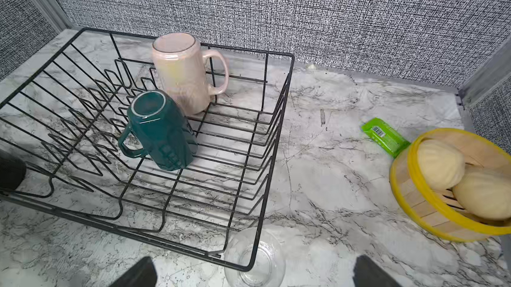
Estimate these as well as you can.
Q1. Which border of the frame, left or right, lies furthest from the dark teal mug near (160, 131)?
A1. right

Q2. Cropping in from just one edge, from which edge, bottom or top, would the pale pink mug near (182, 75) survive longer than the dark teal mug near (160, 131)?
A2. bottom

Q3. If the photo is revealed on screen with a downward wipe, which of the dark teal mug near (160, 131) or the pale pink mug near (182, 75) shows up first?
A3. the pale pink mug

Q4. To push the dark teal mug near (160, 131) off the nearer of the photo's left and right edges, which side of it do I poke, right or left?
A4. right

